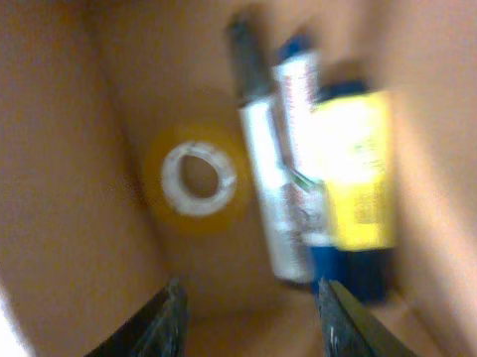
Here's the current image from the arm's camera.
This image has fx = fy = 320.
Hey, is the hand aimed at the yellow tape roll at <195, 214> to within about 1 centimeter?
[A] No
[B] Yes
A
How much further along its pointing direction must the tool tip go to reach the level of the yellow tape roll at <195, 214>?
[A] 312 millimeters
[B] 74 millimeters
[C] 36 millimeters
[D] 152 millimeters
B
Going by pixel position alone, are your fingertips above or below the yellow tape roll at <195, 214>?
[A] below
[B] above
A
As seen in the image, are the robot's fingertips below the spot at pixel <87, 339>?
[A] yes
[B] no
B
